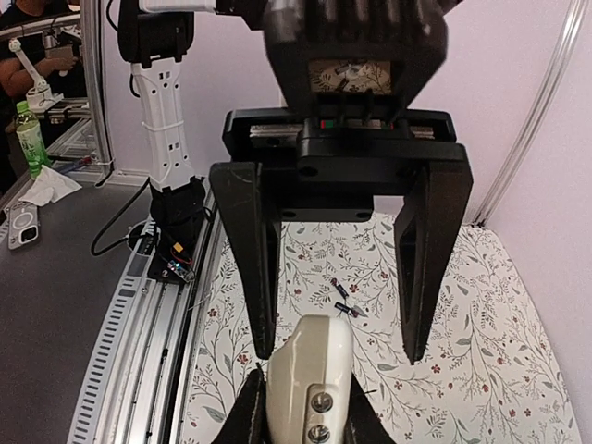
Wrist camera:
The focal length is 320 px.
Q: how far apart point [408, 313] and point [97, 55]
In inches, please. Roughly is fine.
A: 28 inches
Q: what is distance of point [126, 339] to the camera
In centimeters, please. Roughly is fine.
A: I'd say 40 centimeters.
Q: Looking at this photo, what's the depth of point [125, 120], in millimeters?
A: 622 millimeters from the camera.
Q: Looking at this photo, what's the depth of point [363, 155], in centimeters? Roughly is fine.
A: It's about 11 centimeters away.
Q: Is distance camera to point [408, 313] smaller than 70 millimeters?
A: nope
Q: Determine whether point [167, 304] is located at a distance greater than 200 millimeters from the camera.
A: yep
